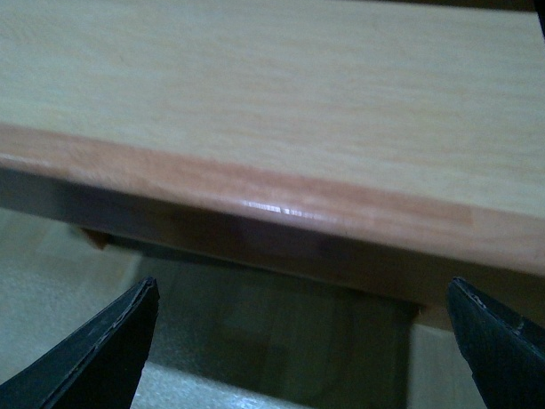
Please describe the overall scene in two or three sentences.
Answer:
A low piece of furniture with a pale wood-grain top and a glossy, rounded, reddish-brown front edge spans the view. Beneath it is a shadowed floor, and two dark gripper fingers reach in from the lower left and lower right. Nothing is held between the fingers.
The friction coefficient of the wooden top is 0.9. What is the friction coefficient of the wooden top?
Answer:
0.9
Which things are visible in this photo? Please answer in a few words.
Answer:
Wooden tabletop, floor, two dark gripper fingers.
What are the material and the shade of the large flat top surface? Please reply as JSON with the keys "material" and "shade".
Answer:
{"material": "wood or wood-effect", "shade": "pale"}
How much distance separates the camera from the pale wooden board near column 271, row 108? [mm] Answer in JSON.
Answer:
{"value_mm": 183}
